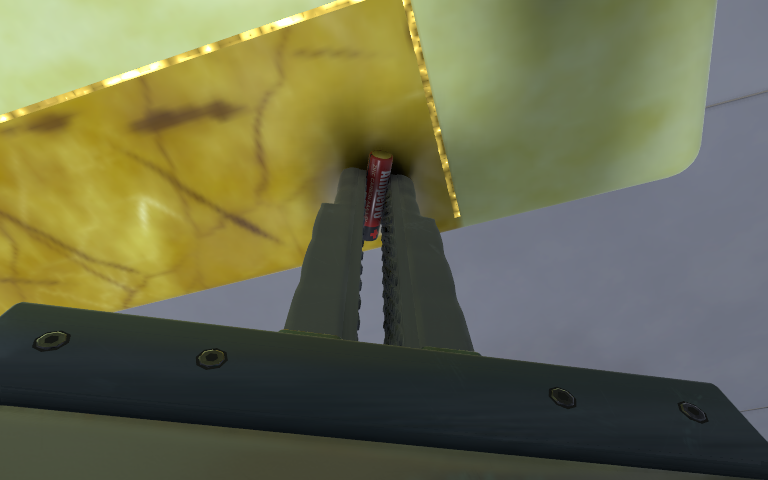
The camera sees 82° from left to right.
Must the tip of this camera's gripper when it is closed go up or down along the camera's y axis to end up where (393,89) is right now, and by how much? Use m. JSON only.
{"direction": "up", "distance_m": 0.042}

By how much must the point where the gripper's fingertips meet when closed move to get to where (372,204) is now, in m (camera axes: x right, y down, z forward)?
(-0.001, 0.005, -0.006)

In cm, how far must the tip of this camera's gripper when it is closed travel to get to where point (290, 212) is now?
4.3

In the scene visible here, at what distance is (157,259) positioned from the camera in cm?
23.2

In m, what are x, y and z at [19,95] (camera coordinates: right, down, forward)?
(-0.152, -0.060, 0.184)

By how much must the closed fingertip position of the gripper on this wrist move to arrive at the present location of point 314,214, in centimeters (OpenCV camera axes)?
(-2.9, 0.8, 0.9)

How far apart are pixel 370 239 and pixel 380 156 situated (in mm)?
42

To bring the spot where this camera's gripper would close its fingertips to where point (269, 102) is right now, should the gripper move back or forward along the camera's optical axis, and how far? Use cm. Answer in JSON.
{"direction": "back", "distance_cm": 2.1}

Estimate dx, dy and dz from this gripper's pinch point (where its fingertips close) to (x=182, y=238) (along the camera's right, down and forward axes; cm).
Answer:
(-9.8, 2.0, 1.7)

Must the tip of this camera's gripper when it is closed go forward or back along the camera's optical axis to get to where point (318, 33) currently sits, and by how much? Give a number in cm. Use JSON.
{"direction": "back", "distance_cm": 3.6}

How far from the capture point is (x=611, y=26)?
170mm

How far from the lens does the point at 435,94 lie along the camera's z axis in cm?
18.4

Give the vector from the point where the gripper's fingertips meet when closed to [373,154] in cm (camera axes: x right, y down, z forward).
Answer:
(0.0, -1.6, -1.5)

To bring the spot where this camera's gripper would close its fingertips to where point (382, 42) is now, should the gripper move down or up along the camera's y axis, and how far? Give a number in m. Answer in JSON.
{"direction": "up", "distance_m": 0.056}

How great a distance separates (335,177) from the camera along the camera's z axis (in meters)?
0.205

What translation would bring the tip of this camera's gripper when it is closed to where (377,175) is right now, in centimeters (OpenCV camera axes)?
(0.2, -0.8, -1.4)

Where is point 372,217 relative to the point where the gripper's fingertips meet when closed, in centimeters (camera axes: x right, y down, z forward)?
(-0.1, 1.0, -0.2)

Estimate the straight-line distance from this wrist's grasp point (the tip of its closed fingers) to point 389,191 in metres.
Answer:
0.024
